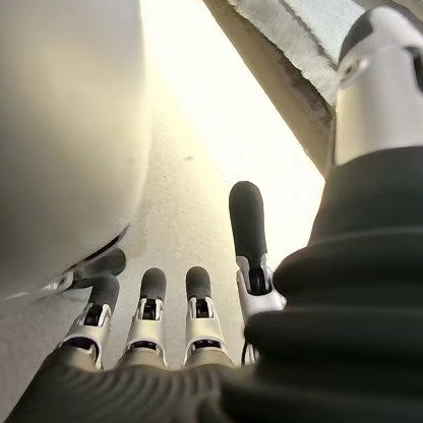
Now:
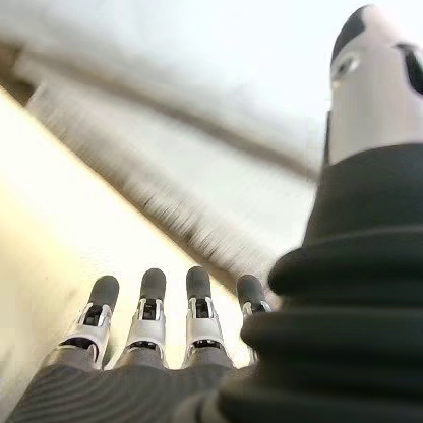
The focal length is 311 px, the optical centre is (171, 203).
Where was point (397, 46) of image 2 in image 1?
on the gripper
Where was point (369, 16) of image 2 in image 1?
on the gripper
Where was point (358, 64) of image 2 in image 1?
on the gripper
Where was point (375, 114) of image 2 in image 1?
on the gripper
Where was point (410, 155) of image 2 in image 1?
on the gripper
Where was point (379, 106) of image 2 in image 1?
on the gripper
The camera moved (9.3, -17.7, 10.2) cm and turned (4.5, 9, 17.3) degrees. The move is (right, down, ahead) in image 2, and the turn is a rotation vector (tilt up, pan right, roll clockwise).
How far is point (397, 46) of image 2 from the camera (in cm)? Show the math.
In image 1: it moves with the camera, so can't triangulate
Depth ≈ 5.8 cm
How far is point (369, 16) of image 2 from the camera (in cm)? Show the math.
In image 1: it moves with the camera, so can't triangulate
Depth ≈ 6.5 cm
